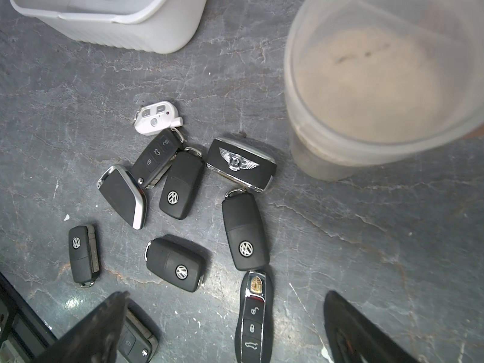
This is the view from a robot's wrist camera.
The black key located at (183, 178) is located 12.9cm from the end effector's fingertips.
